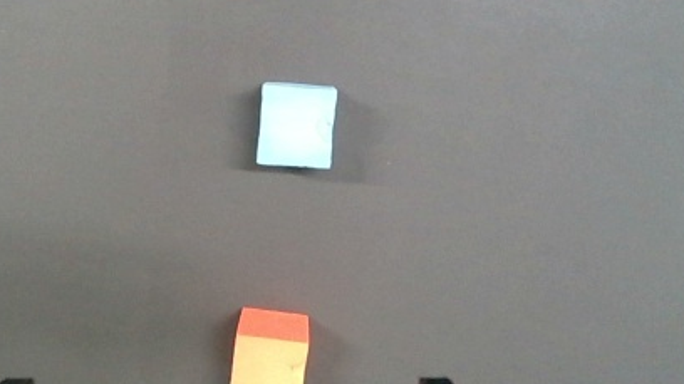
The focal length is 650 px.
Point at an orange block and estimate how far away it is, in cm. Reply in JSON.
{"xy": [274, 337], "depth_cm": 53.7}
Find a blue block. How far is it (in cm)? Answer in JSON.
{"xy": [295, 111], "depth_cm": 50.1}
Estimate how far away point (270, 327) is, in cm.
55.4
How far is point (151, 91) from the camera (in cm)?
56.8
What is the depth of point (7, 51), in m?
0.57
